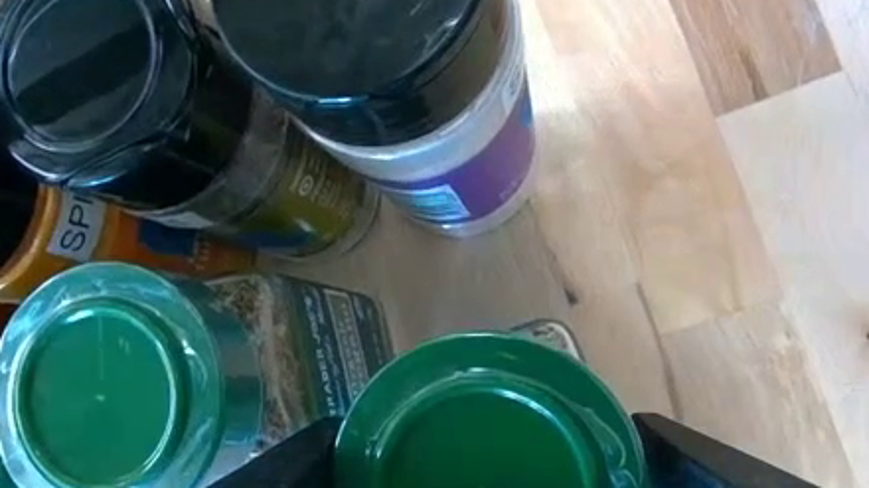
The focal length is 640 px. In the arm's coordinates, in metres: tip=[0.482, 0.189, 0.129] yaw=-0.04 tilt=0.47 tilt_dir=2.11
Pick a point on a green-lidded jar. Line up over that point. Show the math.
Green-lidded jar: pixel (488, 487)
Where the gripper would land: (494, 443)
Error right in the image ≈ 0.004 m
Error up in the image ≈ -0.003 m
Image right, in the arm's axes = (cos(yaw), sin(yaw)) = (cos(-0.04), sin(-0.04)) = (0.999, -0.040)
Image up, in the arm's axes = (-sin(yaw), cos(yaw)) = (0.040, 0.999)
Move = error right · image right + error up · image up = 0.004 · (0.999, -0.040) + (-0.003) · (0.040, 0.999) = (0.004, -0.003) m
New position = tip + move = (0.482, 0.189) + (0.004, -0.003) = (0.486, 0.186) m
Distance to move = √(0.004² + (-0.003)²) = 0.005 m
Lined up already (within 0.02 m)? 0.005 < 0.02, so yes
